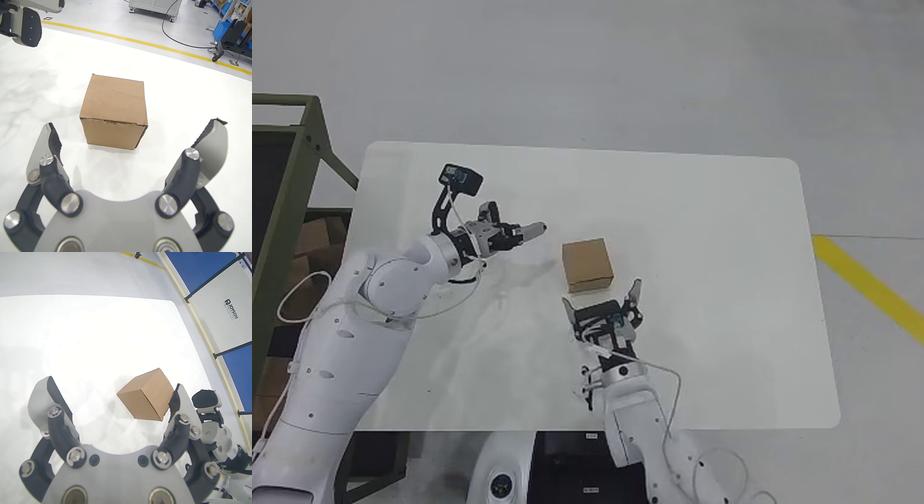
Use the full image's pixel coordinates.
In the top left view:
1. Would you mind estimating how wide the carton seen at <114, 112> is? Tell me briefly.
About 8.3 centimeters across.
